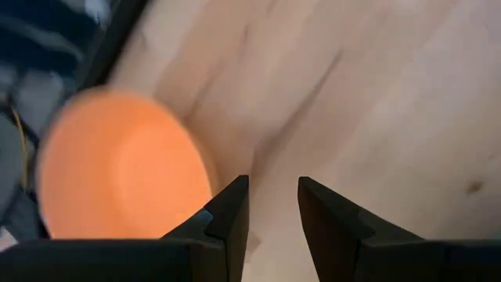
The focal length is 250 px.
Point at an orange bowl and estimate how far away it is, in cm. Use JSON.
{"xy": [126, 168], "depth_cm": 26.1}
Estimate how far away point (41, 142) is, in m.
0.286
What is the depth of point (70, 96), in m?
0.263
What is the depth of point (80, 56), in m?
0.255
